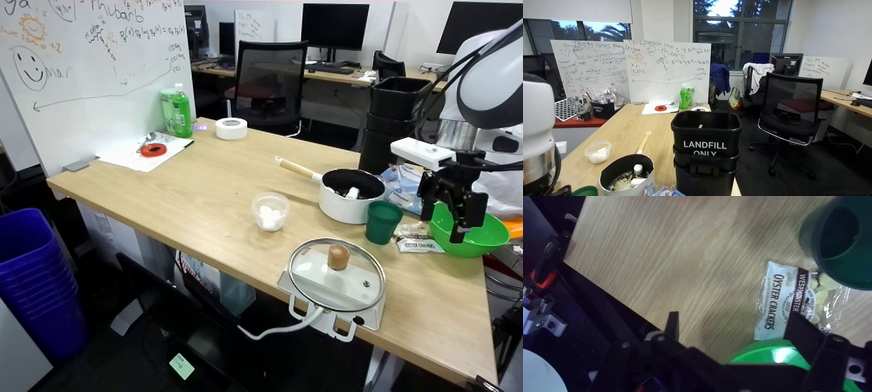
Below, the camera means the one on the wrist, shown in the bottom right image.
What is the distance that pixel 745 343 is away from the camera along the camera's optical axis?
0.263 m

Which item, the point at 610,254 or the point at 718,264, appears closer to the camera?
the point at 718,264

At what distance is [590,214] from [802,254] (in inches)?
10.10

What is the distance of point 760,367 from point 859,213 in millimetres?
190

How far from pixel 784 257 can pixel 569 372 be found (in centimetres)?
39.1

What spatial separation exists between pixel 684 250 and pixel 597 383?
0.606ft

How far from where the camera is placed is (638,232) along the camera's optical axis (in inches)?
9.67

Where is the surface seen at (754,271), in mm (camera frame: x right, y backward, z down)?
(67, -232, -27)

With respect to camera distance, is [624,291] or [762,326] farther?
[624,291]

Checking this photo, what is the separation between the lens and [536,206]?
0.282 metres

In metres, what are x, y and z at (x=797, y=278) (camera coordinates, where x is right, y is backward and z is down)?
(0.108, -0.218, -0.018)

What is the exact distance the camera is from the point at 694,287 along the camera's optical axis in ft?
0.832

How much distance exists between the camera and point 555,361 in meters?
0.353

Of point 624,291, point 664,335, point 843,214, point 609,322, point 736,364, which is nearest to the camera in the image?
point 736,364

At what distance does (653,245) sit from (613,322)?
150mm

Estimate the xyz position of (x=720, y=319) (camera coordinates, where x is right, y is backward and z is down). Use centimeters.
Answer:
(3.0, -25.9, 3.2)

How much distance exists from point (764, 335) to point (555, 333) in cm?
32.7

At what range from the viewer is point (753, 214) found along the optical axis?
8.43 inches

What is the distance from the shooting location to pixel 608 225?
0.821ft

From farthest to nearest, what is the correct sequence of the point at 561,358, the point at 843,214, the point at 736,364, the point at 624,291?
1. the point at 561,358
2. the point at 624,291
3. the point at 843,214
4. the point at 736,364

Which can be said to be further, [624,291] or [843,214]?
[624,291]

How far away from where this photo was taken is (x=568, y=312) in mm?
318

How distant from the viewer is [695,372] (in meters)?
0.082
